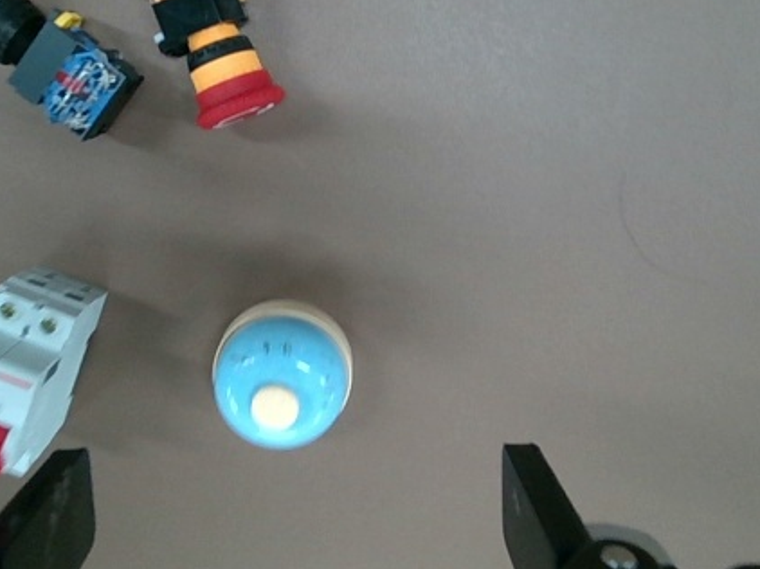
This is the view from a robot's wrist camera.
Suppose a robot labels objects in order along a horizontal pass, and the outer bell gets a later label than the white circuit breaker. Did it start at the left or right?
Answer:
left
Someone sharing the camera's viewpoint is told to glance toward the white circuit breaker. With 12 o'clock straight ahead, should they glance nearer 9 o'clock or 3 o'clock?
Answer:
9 o'clock
